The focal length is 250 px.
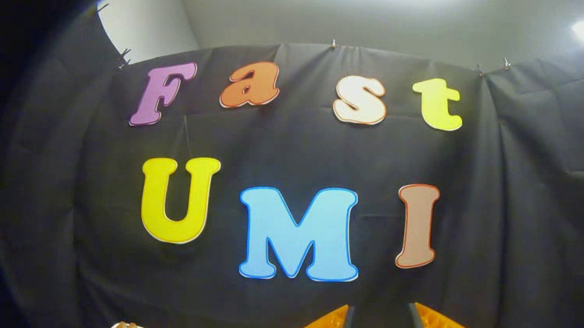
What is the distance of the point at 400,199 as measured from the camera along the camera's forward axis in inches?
27.12

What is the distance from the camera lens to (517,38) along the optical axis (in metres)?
0.697

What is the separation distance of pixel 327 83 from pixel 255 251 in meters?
0.649

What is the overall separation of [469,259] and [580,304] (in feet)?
1.401

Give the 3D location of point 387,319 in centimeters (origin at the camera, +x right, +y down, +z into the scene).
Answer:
(24.7, 52.9, 57.4)

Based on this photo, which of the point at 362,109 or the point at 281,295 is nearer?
the point at 281,295

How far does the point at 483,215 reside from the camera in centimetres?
62.4

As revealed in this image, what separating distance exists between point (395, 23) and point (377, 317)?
133.7 cm

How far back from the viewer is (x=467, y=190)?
683mm

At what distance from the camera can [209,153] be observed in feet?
2.441

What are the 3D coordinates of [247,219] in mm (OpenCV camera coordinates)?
(-129, 165, 677)

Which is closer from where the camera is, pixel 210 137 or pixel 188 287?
pixel 188 287

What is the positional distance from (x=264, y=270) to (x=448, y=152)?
0.731 metres

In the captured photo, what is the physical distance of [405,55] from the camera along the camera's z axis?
907mm

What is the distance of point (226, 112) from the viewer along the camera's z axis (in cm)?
79.2

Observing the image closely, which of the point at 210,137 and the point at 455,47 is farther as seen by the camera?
the point at 455,47

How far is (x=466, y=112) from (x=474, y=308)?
0.851 m

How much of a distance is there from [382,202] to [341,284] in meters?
0.299

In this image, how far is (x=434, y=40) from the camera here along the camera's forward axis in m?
0.923

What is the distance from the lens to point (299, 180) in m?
0.711

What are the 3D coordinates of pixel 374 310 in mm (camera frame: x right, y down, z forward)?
(207, 487, 585)
